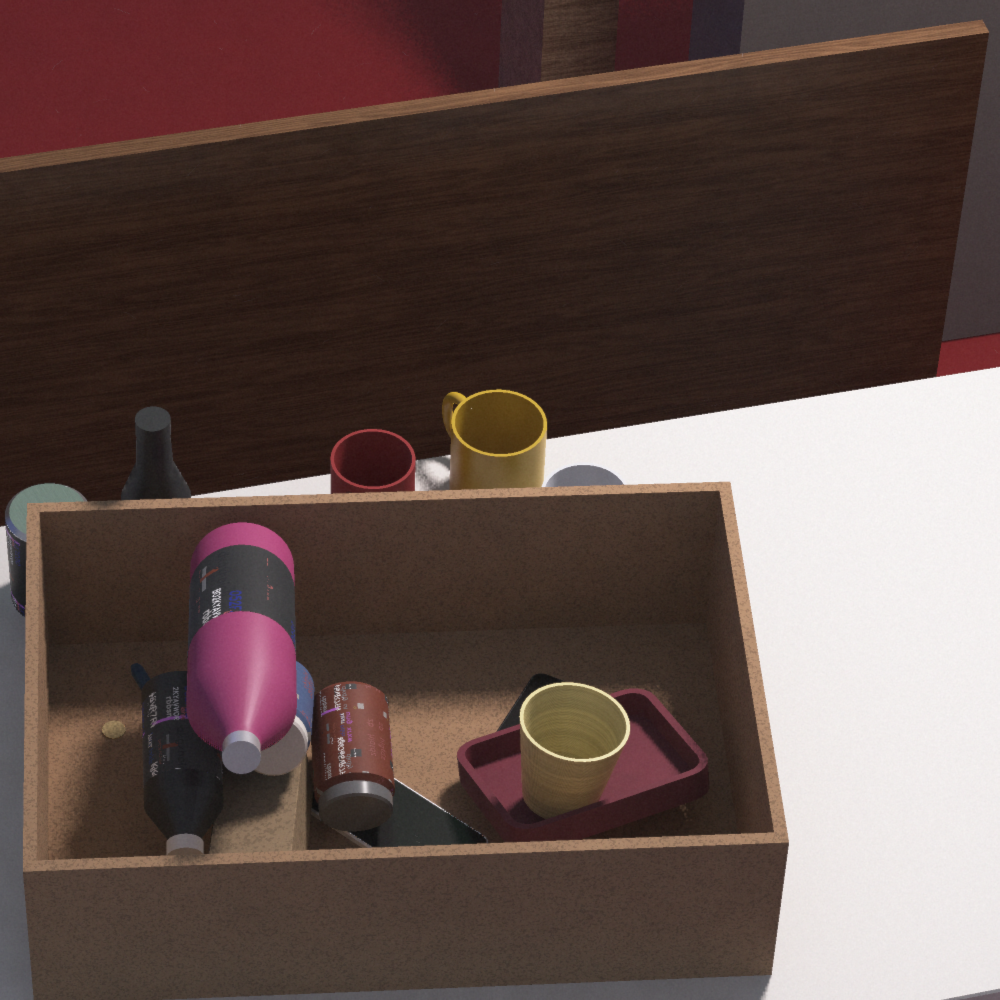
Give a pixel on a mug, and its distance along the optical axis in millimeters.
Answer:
(495,440), 3623 millimeters

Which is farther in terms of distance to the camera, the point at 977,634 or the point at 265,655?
the point at 977,634

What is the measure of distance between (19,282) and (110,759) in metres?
0.57

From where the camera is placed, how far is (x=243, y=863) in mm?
3084

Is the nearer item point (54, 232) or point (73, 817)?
point (73, 817)

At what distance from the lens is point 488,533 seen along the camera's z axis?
3403mm

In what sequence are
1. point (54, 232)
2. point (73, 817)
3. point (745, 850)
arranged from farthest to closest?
1. point (54, 232)
2. point (73, 817)
3. point (745, 850)

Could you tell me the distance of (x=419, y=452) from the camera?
4.04 metres

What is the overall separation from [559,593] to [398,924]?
1.392ft

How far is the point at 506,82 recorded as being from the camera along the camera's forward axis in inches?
207.06

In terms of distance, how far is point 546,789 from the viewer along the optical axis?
3.25 metres

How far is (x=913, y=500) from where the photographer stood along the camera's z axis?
362.5 cm

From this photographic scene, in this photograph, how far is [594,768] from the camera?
10.581 ft

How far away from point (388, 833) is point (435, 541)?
26.3 centimetres

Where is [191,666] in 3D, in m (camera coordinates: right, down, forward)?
(-0.247, 0.133, 3.170)

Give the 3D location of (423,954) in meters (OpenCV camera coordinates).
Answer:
(-0.062, 0.366, 3.183)

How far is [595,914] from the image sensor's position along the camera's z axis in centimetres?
316.3

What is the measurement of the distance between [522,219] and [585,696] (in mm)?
711
